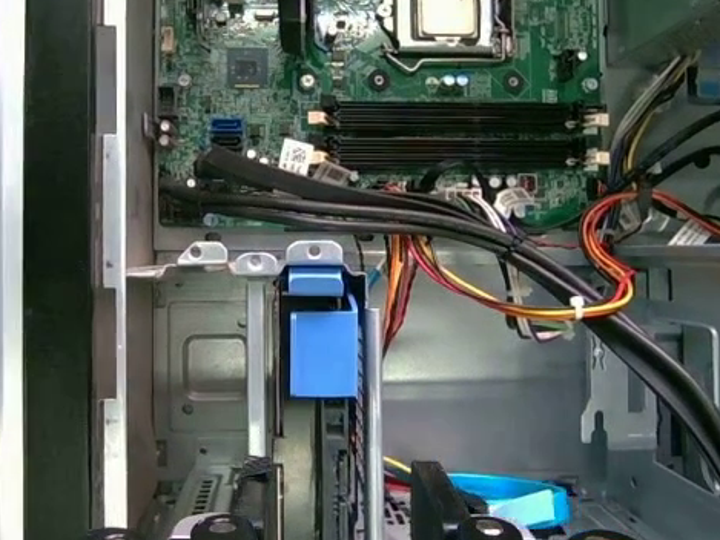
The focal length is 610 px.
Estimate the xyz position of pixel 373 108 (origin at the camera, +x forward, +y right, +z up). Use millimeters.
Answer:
(324, 7, 87)

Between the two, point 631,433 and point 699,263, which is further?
point 631,433

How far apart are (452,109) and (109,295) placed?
0.222 metres

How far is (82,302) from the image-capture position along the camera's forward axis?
0.162 m

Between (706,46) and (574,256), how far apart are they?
12.7 cm

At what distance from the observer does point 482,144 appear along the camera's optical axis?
0.331 m

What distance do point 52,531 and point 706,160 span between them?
1.223 ft

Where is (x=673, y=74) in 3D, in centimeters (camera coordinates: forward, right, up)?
(33.4, 16.8, 10.5)

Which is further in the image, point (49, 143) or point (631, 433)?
point (631, 433)

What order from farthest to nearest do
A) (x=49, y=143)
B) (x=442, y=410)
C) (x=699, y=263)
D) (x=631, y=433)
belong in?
(x=442, y=410) > (x=631, y=433) > (x=699, y=263) > (x=49, y=143)

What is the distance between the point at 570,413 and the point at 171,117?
0.279 meters

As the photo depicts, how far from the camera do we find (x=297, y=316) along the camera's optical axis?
186 millimetres

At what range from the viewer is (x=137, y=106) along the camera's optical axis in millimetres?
278

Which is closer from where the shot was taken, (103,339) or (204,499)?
(103,339)

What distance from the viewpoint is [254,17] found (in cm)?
32.0

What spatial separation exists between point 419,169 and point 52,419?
8.88 inches

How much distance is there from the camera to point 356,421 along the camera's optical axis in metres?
0.199

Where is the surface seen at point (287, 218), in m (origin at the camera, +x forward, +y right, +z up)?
(0.258, -0.031, 0.022)

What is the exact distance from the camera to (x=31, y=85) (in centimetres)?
15.8

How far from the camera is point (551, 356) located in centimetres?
36.2

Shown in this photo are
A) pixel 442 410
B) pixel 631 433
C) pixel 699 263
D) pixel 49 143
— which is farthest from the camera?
pixel 442 410

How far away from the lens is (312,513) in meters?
0.193

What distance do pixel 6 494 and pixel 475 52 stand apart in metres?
0.356
